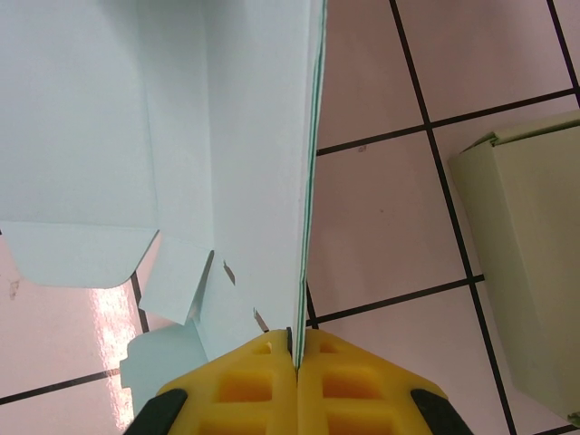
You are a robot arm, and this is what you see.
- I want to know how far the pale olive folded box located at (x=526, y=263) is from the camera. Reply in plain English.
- It's 18.1 cm away.
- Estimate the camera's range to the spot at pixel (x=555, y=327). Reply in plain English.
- About 17.8 cm from the camera.
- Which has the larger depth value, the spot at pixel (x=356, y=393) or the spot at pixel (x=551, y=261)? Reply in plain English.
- Looks like the spot at pixel (x=551, y=261).
